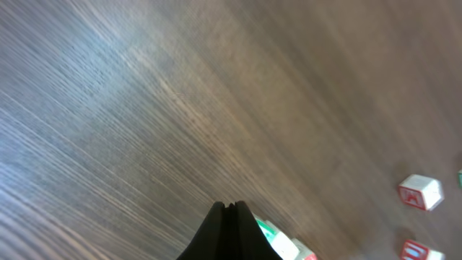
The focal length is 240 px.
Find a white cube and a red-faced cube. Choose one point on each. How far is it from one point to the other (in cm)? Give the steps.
White cube: pixel (421, 188), depth ≈ 28.6 cm
Red-faced cube: pixel (414, 248), depth ≈ 31.3 cm
Offset in the image plane ≈ 8.8 cm
Depth offset = 31.3 − 28.6 = 2.7 cm
Total distance = √(offset in the image plane² + depth offset²) = √(8.8² + 2.7²) = 9.2 cm
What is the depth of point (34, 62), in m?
0.163
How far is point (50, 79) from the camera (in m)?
0.167
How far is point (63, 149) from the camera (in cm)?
17.3
